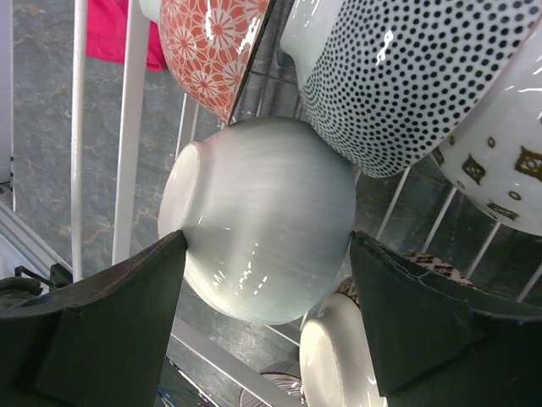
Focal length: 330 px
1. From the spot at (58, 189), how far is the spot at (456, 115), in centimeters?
I get 50.3 centimeters.
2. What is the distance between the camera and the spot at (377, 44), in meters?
It's about 0.096 meters away.
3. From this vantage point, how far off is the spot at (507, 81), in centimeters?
I'd estimate 8.7 centimeters.
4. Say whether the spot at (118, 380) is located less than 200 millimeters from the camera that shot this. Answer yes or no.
Yes.
